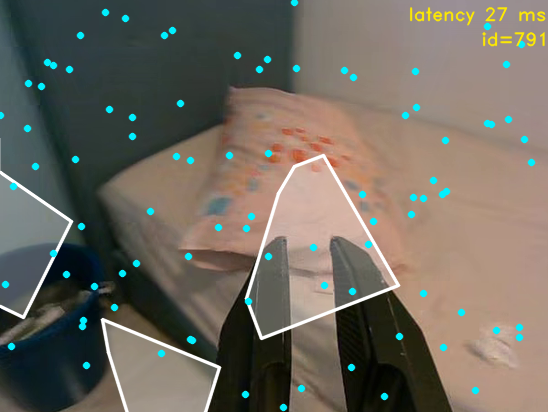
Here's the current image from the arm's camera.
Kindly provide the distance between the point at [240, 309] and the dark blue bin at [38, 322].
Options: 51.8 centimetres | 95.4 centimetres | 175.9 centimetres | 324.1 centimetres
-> 95.4 centimetres
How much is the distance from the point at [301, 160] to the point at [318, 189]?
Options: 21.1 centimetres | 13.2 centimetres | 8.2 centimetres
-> 8.2 centimetres
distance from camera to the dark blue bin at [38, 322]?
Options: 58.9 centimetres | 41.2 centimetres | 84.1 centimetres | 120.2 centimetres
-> 84.1 centimetres
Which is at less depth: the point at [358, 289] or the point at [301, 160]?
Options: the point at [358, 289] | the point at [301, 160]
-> the point at [358, 289]
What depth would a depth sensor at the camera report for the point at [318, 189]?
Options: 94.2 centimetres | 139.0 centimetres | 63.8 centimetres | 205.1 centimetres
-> 63.8 centimetres
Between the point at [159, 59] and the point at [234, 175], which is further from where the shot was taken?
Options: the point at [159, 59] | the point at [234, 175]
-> the point at [159, 59]
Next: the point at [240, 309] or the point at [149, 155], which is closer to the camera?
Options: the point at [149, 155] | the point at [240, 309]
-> the point at [240, 309]
